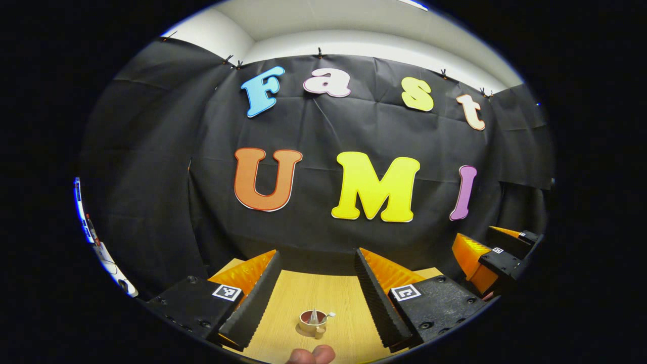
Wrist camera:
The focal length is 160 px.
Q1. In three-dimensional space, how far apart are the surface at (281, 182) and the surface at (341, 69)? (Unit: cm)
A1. 71.1 centimetres

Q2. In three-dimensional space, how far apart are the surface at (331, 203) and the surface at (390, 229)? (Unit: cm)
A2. 27.8 centimetres

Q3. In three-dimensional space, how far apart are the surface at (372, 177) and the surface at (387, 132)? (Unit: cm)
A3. 22.9 centimetres

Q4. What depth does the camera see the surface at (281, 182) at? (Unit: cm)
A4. 64.5 centimetres

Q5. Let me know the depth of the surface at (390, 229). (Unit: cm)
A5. 61.1 centimetres

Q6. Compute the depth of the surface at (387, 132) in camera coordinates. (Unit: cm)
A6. 60.6 centimetres

